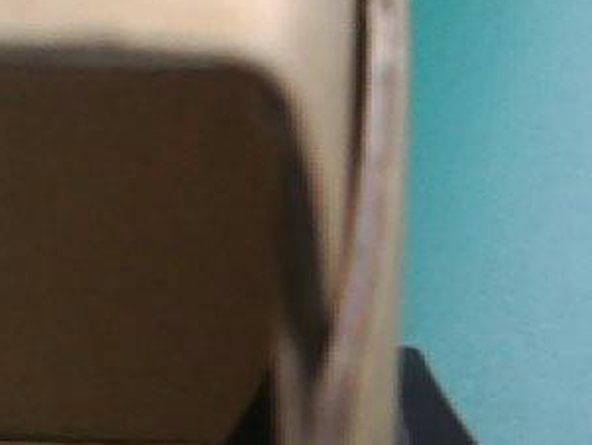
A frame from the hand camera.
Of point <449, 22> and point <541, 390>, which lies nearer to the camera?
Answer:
point <541, 390>
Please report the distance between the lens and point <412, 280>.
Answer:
258 mm
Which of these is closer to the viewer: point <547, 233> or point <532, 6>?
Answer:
point <547, 233>
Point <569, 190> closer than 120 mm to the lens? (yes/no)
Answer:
no
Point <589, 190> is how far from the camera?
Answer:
264 mm
